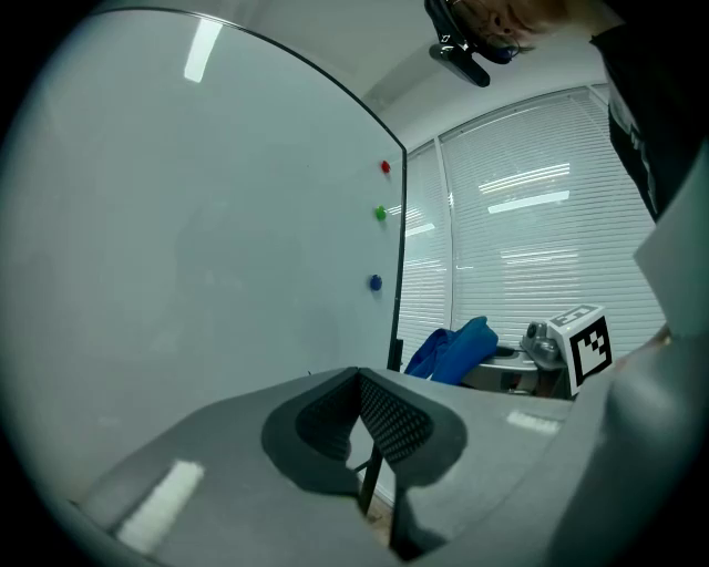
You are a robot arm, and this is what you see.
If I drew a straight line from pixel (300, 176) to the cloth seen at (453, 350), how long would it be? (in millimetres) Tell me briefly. Roughly 300 millimetres in a straight line.
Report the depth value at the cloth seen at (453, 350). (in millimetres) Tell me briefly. Close to 148 millimetres.
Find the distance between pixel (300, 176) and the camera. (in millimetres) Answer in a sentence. I'd say 219 millimetres.
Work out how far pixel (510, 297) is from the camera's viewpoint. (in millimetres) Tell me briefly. Roughly 498 millimetres.
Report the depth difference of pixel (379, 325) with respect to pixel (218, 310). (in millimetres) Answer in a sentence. It's 180 millimetres deeper.
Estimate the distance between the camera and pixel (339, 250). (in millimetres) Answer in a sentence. It's 274 millimetres away.
